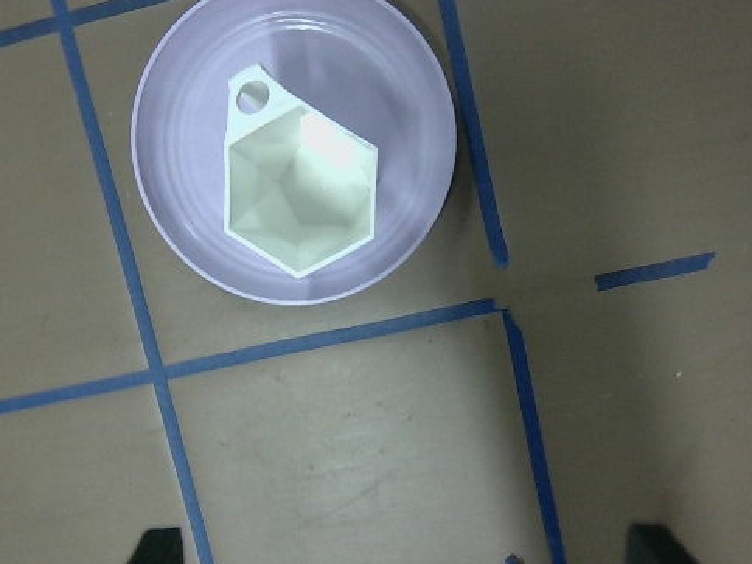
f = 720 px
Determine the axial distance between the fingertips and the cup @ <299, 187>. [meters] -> 0.281 meters
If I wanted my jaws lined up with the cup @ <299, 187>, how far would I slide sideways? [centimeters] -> Left by 4.5 centimeters
